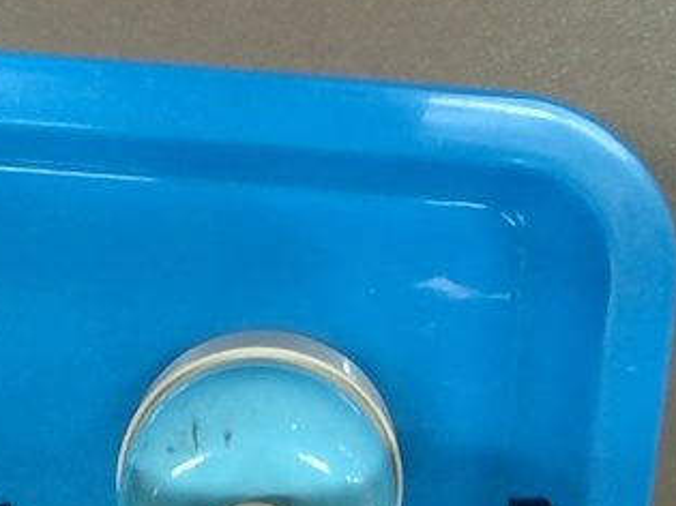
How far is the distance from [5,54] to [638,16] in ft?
0.453

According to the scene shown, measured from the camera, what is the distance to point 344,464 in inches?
6.68

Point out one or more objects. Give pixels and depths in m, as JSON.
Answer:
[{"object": "bell", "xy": [260, 494], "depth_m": 0.165}]

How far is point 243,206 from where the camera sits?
19.0 centimetres

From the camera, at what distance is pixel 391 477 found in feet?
0.589

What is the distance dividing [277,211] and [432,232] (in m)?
0.036

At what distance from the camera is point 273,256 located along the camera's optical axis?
0.631 ft

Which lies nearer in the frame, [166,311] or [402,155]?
[402,155]

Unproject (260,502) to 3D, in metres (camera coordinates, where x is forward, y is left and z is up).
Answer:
(0.164, 0.015, -0.049)

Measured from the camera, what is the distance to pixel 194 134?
0.519ft

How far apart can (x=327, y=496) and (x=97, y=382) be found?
6.4cm

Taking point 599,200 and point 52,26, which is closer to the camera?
point 599,200

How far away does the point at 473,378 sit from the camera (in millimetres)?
197

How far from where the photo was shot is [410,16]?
7.42 inches

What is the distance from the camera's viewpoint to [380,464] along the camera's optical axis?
0.176 m

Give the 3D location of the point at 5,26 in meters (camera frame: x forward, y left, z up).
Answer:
(0.186, 0.076, 0.052)

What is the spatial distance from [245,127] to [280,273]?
0.046 metres
